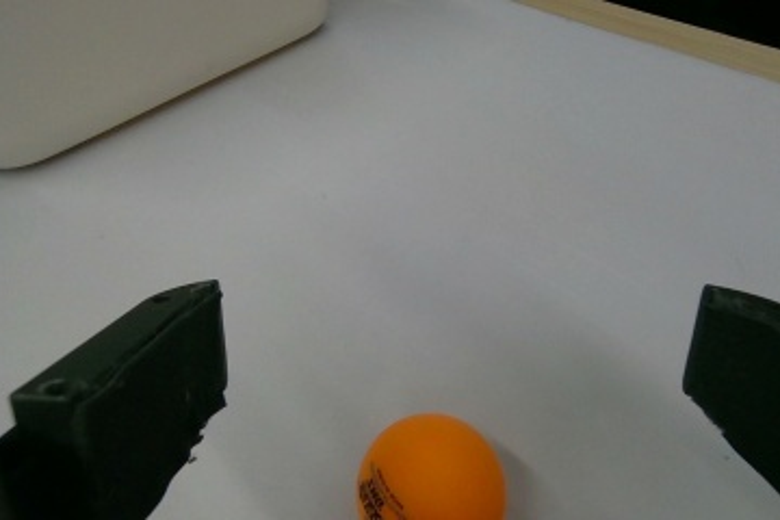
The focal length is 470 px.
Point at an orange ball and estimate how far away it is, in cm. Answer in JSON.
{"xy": [432, 473], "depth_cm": 11.4}
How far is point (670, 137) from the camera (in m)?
0.245
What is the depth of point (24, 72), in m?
0.221
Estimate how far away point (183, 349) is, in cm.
6.4
